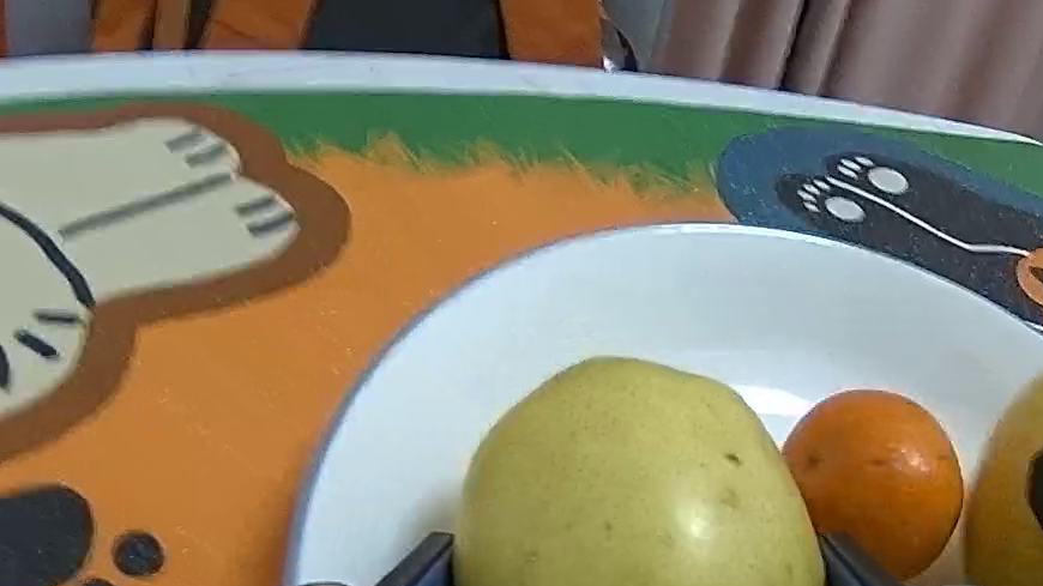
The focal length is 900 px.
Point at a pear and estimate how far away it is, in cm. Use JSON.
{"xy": [639, 569], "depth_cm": 11.6}
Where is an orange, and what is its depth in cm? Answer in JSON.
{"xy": [875, 482], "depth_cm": 17.8}
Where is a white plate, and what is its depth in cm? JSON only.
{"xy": [652, 284], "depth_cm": 21.7}
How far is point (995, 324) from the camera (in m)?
0.228
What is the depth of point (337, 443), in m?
0.155
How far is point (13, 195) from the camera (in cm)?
24.3
